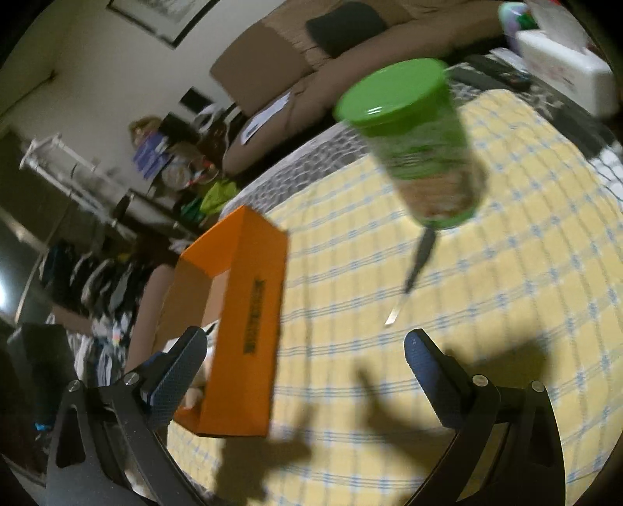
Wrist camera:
How far back from the lens is the spot at [365, 388]? 192 mm
Tell me the distance from the camera to the spot at [199, 123]. 1142 mm
How far away does the spot at [210, 338] sit from the point where this was shot? 322 mm
How far into the scene is the spot at [221, 135], counting from the camera? 1192 mm
Estimate the camera's range to the spot at [118, 308]. 812 mm
Compute the depth of the spot at [356, 351] in camera coordinates. 218 mm
How far from the camera would you say the spot at [361, 59] is? 693 mm
